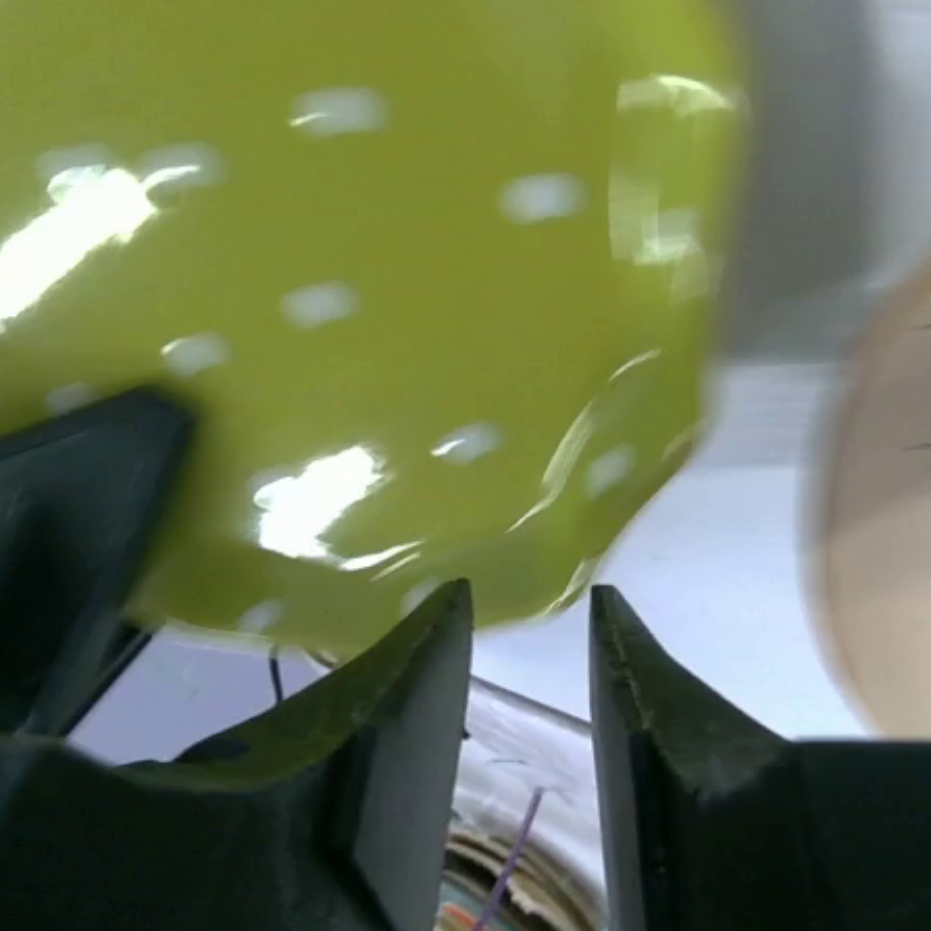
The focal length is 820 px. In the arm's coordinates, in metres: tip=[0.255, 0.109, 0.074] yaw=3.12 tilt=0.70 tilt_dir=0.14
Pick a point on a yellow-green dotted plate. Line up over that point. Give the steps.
Yellow-green dotted plate: pixel (405, 238)
Going straight down, the gripper lands at: (617, 504)
Error right in the picture ≈ -0.043 m
Error up in the picture ≈ 0.045 m
Picture right, in the arm's axes = (cos(yaw), sin(yaw)) = (cos(3.12), sin(3.12)) = (-1.000, 0.022)
Picture up, in the arm's axes = (-sin(yaw), cos(yaw)) = (-0.022, -1.000)
Move = error right × picture right + error up × picture up = -0.043 × (-1.000, 0.022) + 0.045 × (-0.022, -1.000) = (0.042, -0.046) m
Target = tip + move = (0.255, 0.109) + (0.042, -0.046) = (0.297, 0.063) m
Length of the move = √(0.042² + (-0.046)²) = 0.062 m
Lined up already (within 0.02 m)? 0.062 ≥ 0.02, so no
